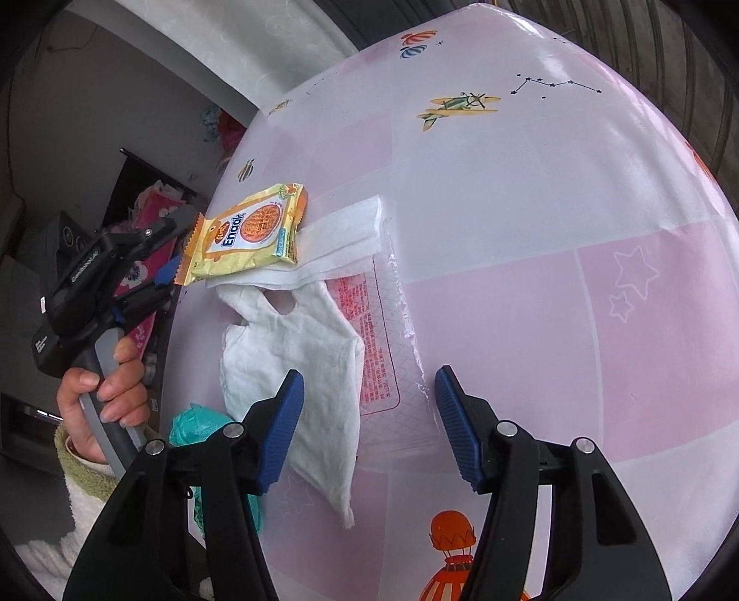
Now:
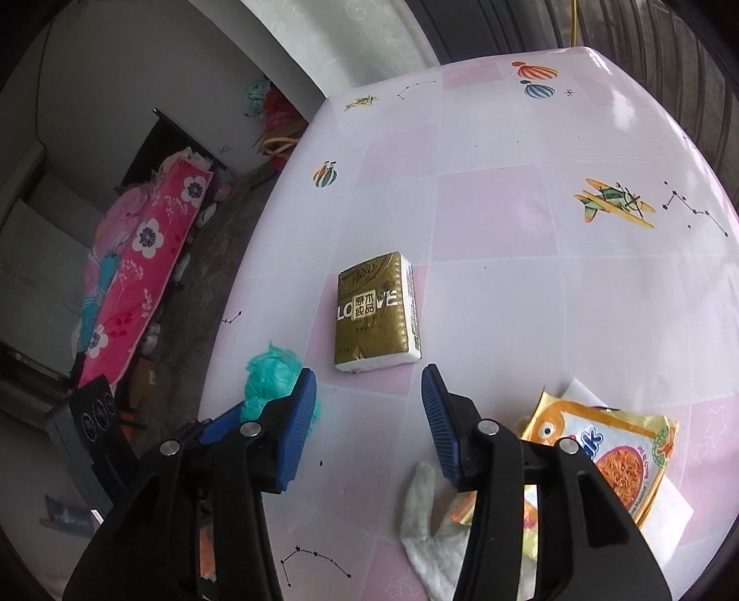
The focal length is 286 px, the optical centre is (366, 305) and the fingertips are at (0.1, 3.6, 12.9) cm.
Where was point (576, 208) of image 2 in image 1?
[417, 124]
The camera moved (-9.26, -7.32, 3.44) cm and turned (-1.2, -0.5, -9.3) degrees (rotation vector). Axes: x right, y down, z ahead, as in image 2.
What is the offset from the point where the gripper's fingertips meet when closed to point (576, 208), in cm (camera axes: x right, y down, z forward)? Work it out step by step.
Match in image 1: (417, 124)
Lens distortion: too large to triangulate
Depth by eye ≈ 16.5 cm
Right of the camera ≈ 16.1 cm
Down from the camera ≈ -7.4 cm
Offset = (right, down, depth) − fingertips = (16.1, -7.4, 16.5) − (0.1, 3.6, 12.9) = (16.0, -11.0, 3.6) cm
Between the fingers? no
